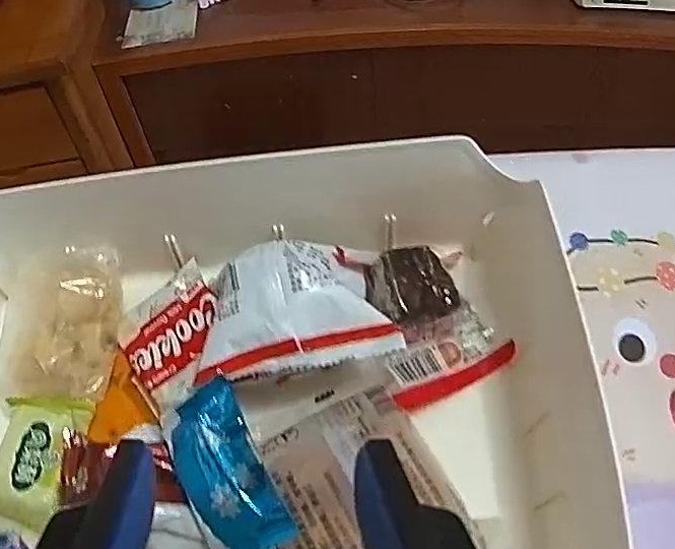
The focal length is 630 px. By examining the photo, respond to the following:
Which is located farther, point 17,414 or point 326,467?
point 17,414

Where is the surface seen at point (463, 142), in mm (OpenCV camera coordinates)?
(60, -61, 284)

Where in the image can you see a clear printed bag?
(341, 510)

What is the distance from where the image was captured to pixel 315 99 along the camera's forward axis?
1062 millimetres

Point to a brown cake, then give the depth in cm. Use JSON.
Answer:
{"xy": [417, 282], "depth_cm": 30.9}

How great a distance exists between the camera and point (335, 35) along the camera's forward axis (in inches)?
36.65

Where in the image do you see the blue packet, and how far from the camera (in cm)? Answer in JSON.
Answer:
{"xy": [230, 480], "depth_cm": 23.0}

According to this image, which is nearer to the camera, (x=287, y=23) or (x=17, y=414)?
(x=17, y=414)

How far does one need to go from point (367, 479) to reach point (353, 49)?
0.94m

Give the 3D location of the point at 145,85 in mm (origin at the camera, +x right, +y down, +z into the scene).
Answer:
(-323, -328, 999)

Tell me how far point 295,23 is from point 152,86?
0.27m

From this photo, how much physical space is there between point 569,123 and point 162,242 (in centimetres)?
102.7

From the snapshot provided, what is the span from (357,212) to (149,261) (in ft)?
0.39

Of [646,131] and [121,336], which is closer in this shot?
[121,336]

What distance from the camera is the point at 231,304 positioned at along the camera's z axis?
266 millimetres

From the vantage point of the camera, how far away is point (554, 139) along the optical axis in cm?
118.2

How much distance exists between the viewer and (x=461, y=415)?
300 mm

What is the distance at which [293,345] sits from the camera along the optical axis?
259mm

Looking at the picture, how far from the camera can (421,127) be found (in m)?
1.14

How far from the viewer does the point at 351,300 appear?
269 millimetres
